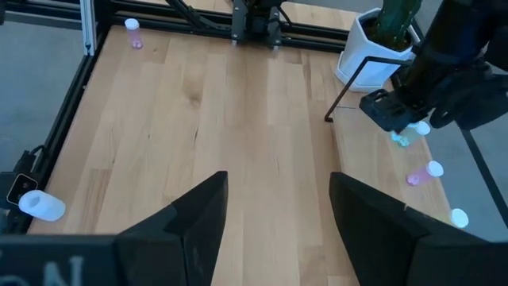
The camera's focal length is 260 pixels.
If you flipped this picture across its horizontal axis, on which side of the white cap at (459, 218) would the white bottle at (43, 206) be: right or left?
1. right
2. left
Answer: 2.
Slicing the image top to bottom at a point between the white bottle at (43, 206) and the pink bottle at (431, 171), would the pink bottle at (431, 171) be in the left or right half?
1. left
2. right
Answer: 2.
